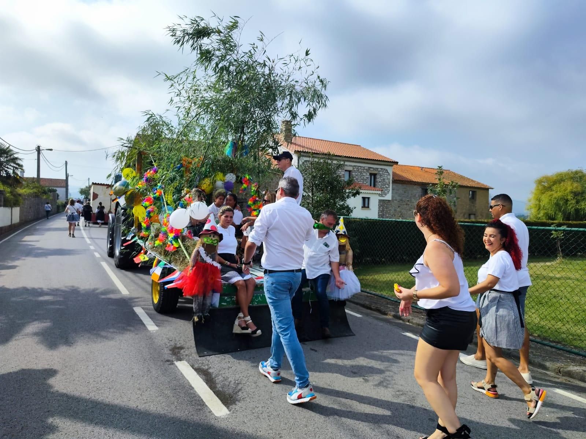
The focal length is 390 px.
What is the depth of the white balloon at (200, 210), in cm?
565.2
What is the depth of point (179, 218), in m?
5.582
